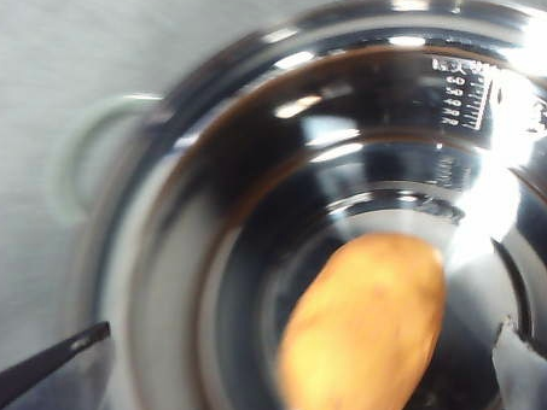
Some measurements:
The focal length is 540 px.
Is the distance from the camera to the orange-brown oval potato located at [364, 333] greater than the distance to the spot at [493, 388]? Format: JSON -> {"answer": false}
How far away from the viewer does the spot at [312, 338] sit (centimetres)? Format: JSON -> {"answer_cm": 20.9}
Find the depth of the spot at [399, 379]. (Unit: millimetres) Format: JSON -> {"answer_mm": 201}
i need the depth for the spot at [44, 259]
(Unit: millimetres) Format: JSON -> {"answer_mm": 371}
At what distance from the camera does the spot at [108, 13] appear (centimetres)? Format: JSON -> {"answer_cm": 44.0}
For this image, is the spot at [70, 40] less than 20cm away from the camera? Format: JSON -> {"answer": false}
